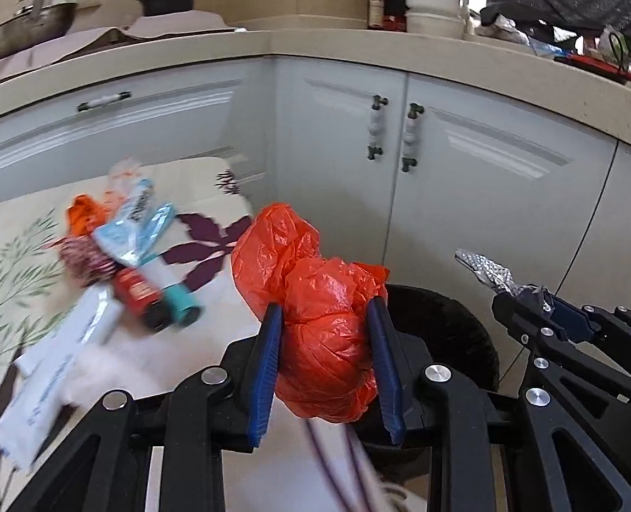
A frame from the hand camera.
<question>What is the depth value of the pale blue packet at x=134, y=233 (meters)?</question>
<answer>0.245 m</answer>
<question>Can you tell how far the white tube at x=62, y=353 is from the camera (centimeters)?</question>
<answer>15.0 cm</answer>
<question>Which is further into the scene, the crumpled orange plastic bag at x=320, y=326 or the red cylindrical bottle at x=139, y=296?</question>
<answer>the red cylindrical bottle</answer>
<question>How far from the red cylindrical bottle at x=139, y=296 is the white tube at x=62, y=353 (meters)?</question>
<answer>0.065 m</answer>
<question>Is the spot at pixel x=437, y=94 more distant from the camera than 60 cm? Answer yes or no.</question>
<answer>no</answer>
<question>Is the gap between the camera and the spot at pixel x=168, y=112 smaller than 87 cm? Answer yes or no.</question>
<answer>yes</answer>
